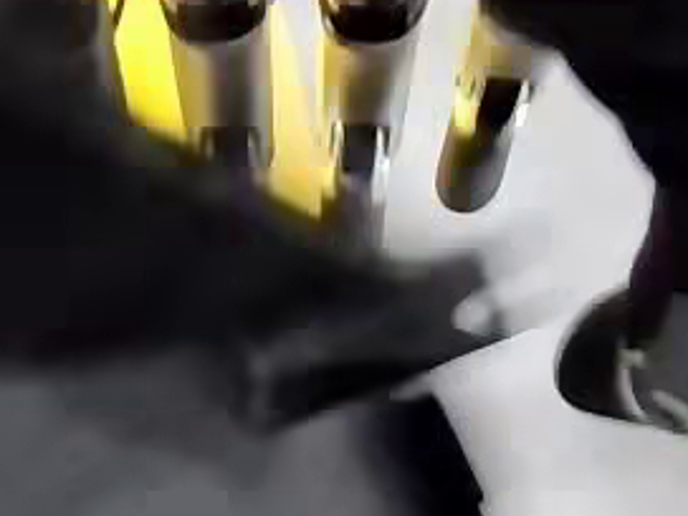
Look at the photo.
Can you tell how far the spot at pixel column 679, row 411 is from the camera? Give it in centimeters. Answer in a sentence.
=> Seen from the camera, the spot at pixel column 679, row 411 lies at a depth of 13.5 centimeters.
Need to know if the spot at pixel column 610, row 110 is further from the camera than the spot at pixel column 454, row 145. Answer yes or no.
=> no
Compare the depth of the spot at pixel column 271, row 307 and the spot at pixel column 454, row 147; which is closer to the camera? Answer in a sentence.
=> Of the spot at pixel column 271, row 307 and the spot at pixel column 454, row 147, the one in front from the camera's view is the spot at pixel column 271, row 307.
